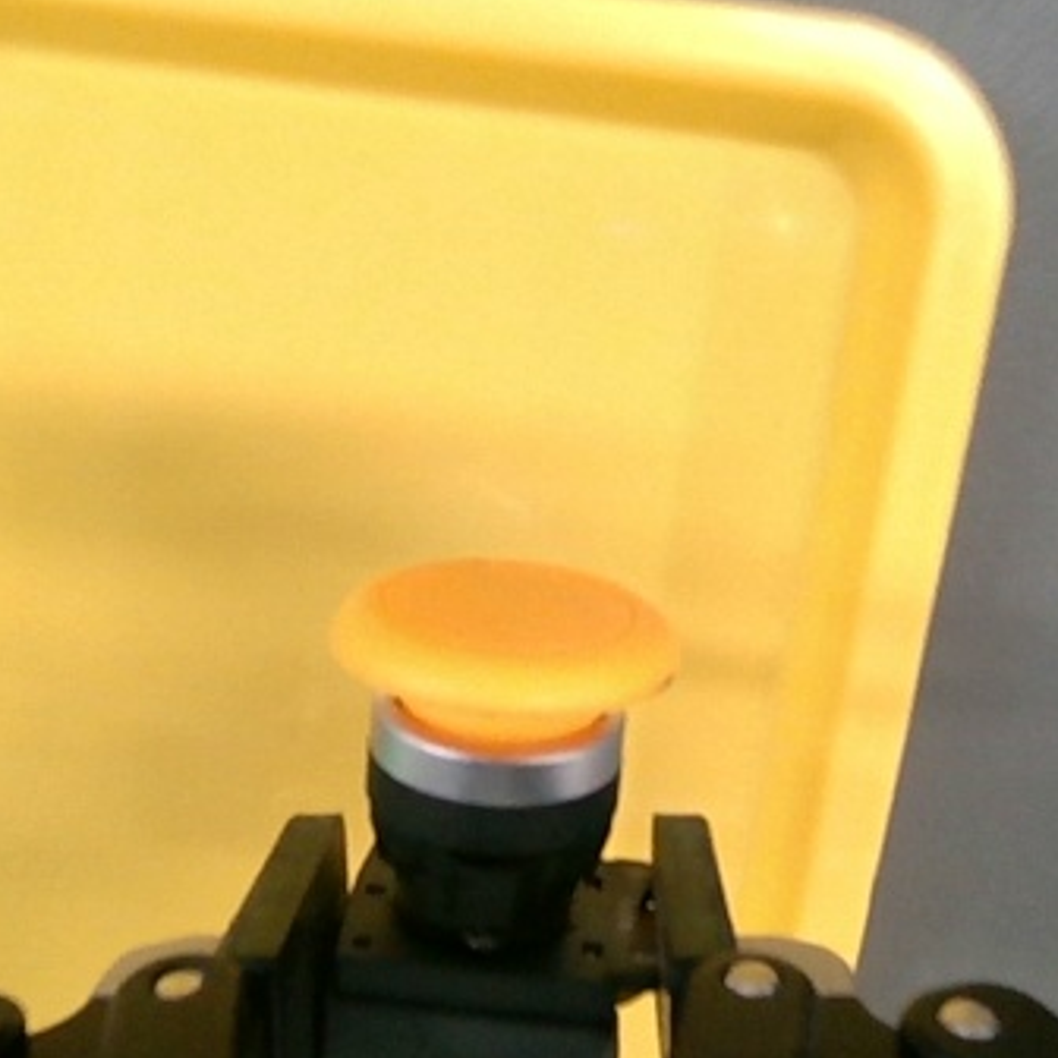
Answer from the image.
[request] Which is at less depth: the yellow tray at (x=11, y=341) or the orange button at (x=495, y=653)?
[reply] The orange button.
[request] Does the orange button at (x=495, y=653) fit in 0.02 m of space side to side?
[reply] No.
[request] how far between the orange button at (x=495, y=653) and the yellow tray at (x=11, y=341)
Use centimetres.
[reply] About 20.0 cm.
